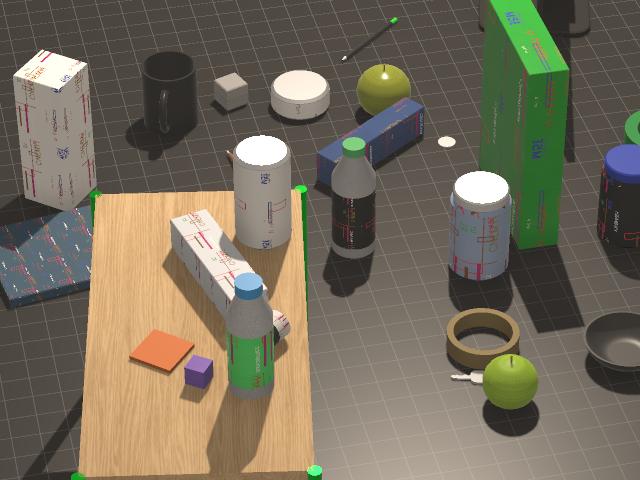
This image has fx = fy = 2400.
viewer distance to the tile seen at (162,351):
2.65 metres
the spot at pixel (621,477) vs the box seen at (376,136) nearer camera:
the spot at pixel (621,477)
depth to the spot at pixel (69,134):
3.25 metres
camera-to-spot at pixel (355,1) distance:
3.74 metres
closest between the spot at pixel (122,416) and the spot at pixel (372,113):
the spot at pixel (122,416)
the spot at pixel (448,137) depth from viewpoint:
3.44 metres
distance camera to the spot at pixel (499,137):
3.26 metres
